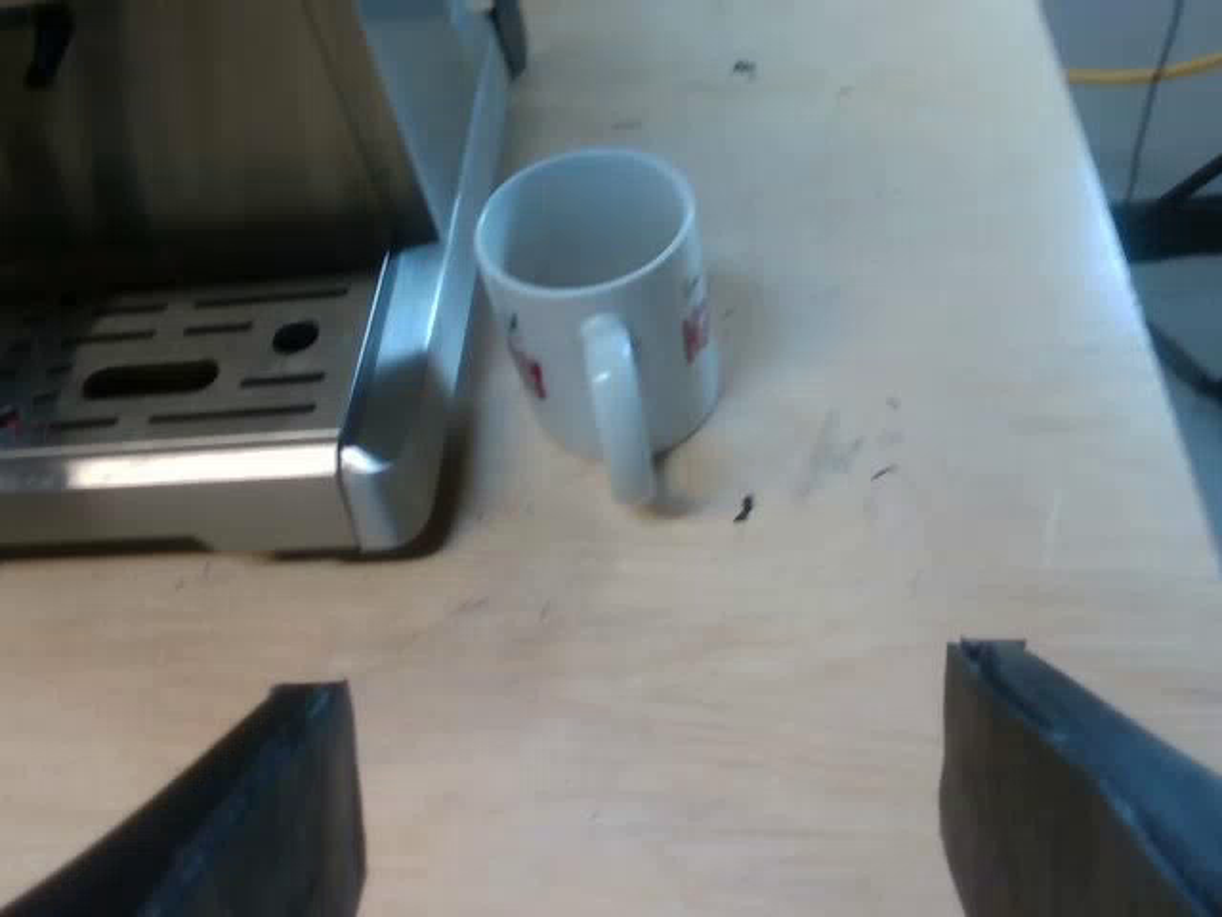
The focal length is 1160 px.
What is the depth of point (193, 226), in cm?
49.2
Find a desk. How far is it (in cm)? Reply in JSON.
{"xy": [860, 287], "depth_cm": 51.3}
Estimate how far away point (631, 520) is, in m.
0.45
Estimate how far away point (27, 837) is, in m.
0.41
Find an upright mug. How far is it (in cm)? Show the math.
Location: (592, 268)
Endpoints: (574, 151), (626, 502)
Span in the image = sqrt((626 - 574)**2 + (502 - 151)**2) = 355 px
Actual span ~ 13.8 cm
Distance from the camera = focal length * actual span / span in the image = 1160 * 13.8 / 355 = 45.1 cm
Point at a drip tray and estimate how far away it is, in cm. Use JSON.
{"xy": [191, 469], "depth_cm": 42.8}
